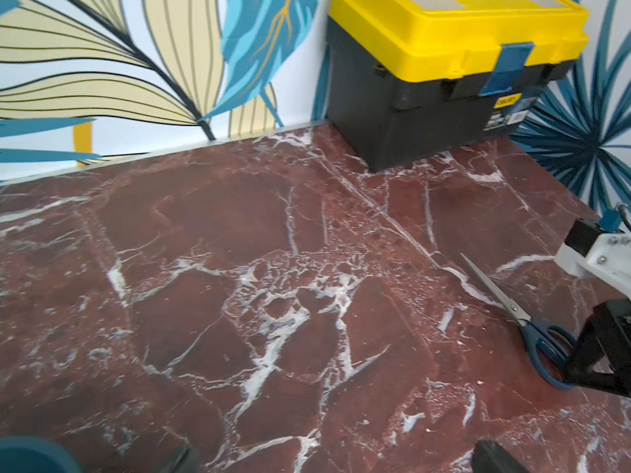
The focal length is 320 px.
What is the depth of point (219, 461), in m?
0.24
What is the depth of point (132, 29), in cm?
33.7
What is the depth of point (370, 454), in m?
0.26
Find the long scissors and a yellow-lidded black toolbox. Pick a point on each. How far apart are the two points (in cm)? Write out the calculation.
Long scissors: at (543, 336), depth ≈ 34.2 cm
Yellow-lidded black toolbox: at (448, 61), depth ≈ 35.1 cm
Gap across the image ≈ 29.9 cm
Depth gap = 35.1 - 34.2 = 0.9 cm
Distance = √(gap across the image² + depth gap²) = √(29.9² + 0.9²) = 29.9 cm
